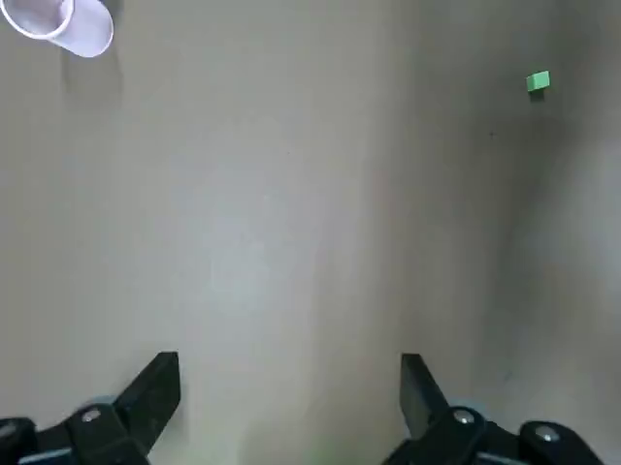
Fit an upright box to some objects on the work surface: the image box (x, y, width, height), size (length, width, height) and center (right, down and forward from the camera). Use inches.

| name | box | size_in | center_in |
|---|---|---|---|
| small green cube | [526, 71, 24, 21] | [0.9, 0.9, 0.9] | [12.6, -8.4, 20.8] |

